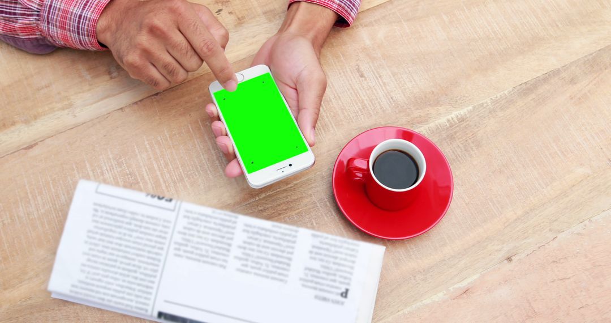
> Roughly how far is the black coffee located at <396, 169> from the red saucer located at <404, 217> in the actual scene?
They're about 6.0 centimeters apart.
> How far away from the viewer does the red saucer sit?
60.8 centimeters.
> Please report the distance between the lens and the smartphone located at <262, 128>.
60.9 centimeters from the camera.
> What is the depth value of the spot at pixel <123, 247>?
40.5 centimeters, roughly.
